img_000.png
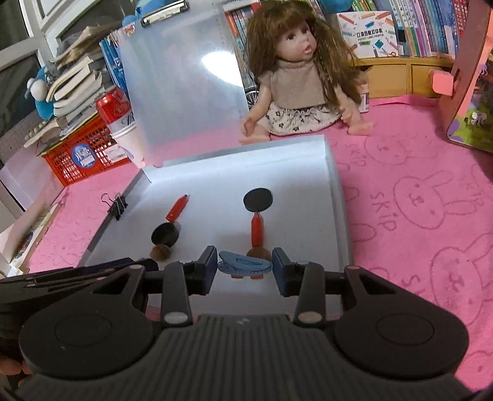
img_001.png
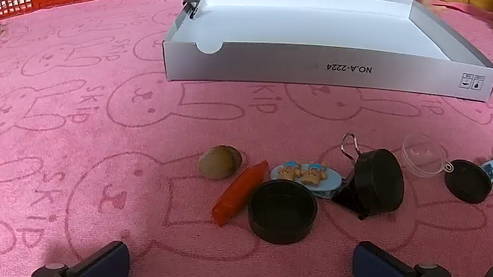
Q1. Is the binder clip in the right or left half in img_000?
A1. left

